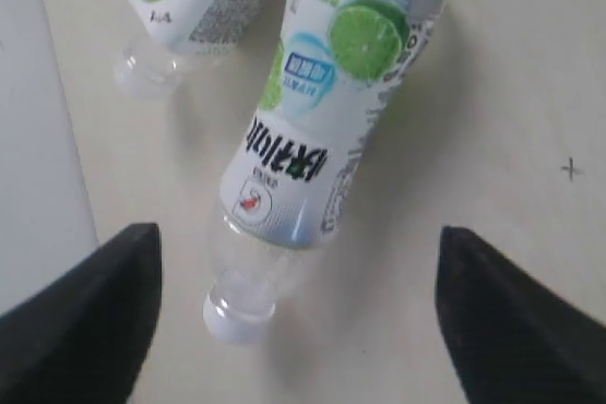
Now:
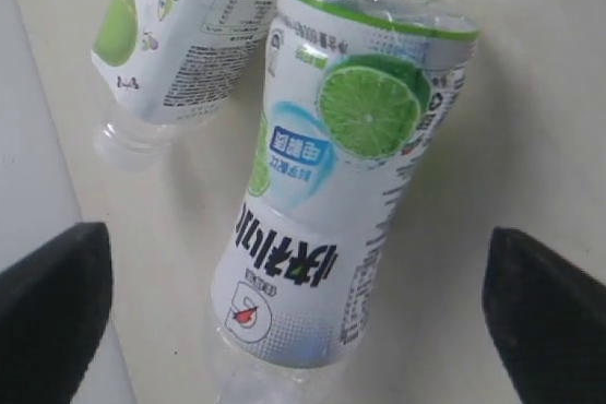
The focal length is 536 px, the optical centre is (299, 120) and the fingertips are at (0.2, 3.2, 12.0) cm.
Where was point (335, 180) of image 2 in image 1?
[333, 96]
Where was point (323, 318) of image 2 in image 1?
[311, 208]
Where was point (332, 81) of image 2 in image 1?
[341, 17]
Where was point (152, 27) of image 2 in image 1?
out of view
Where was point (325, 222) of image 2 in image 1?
[321, 130]
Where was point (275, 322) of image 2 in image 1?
[274, 209]
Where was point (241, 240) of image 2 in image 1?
[252, 145]
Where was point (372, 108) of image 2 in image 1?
[368, 40]
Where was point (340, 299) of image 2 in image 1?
[324, 195]
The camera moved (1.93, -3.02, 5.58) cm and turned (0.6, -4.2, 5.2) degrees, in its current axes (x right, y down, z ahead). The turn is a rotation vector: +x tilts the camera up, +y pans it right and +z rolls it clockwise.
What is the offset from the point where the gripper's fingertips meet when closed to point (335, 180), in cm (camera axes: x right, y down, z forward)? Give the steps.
Match in image 1: (333, 96)
Lens distortion: small
Without the rotation = (333, 96) rotated by (-0.6, 4.2, -5.2) degrees = (371, 97)
Shift in y = 97 − 180 = -83 px
Pixels from centre = 97 − 120 = -23 px
Depth = (focal length × move down − pixels from centre × move ahead) / shift = (536 × (-3.02) − (-23) × 5.58) / (-83) = (-1618.72 − (-128.34)) / (-83) = -1490.38 / (-83) = 18.0 cm
Right of the camera = (x − centre x) × depth / focal length = (335 − 299) × 18.0 / 536 = 1.2 cm
Down from the camera = (y − centre y) × depth / focal length = (180 − 120) × 18.0 / 536 = 2.0 cm
From the fingertips = (right, down, depth) − fingertips = (1.2, 2.0, 18.0) − (0.2, 3.2, 12.0) = (1.0, -1.2, 6.0) cm
Is that point where the fingertips would close? no
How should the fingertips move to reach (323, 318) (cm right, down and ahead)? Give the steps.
Match in image 1: (311, 208)
Lens distortion: small
Without the rotation = (311, 208) rotated by (-0.6, 4.2, -5.2) degrees = (359, 211)
Shift in y = 211 − 318 = -107 px
Pixels from centre = 211 − 120 = 91 px
Depth = (focal length × move down − pixels from centre × move ahead) / shift = (536 × (-3.02) − 91 × 5.58) / (-107) = (-1618.72 − 507.78) / (-107) = -2126.5 / (-107) = 19.9 cm
Right of the camera = (x − centre x) × depth / focal length = (323 − 299) × 19.9 / 536 = 0.9 cm
Down from the camera = (y − centre y) × depth / focal length = (318 − 120) × 19.9 / 536 = 7.4 cm
From the fingertips = (right, down, depth) − fingertips = (0.9, 7.4, 19.9) − (0.2, 3.2, 12.0) = (0.7, 4.2, 7.9) cm
Is that point where the fingertips would close? no
